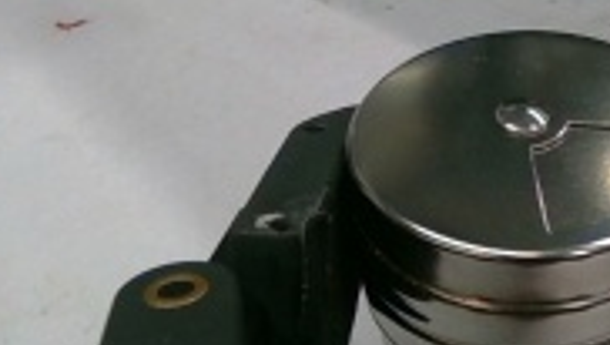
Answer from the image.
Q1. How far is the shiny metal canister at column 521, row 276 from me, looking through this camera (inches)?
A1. roughly 2.5 in

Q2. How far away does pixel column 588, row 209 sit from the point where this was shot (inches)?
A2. roughly 2.6 in

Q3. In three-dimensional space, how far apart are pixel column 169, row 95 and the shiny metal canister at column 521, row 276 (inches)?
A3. roughly 7.7 in

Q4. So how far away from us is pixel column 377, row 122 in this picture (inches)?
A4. roughly 3.2 in

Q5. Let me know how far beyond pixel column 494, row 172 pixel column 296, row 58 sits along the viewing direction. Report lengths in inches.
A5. roughly 7.1 in

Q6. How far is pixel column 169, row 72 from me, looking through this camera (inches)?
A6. roughly 10.1 in

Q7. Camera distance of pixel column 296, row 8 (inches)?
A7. roughly 11.0 in

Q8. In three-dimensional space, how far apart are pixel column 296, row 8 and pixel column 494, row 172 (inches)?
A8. roughly 8.6 in

